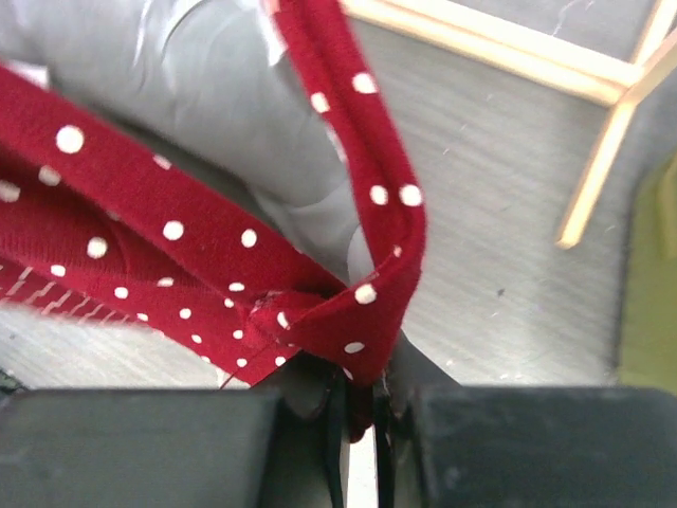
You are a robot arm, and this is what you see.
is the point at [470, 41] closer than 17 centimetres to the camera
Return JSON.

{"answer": false}

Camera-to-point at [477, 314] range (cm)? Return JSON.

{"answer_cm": 37.9}

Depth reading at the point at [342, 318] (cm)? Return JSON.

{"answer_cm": 8.1}

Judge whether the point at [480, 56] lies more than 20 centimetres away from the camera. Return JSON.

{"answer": true}

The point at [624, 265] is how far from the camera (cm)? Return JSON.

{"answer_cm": 36.2}

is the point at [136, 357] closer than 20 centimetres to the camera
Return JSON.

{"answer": false}

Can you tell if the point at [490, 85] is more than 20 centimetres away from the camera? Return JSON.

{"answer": true}

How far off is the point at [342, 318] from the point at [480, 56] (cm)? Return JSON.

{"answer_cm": 39.6}

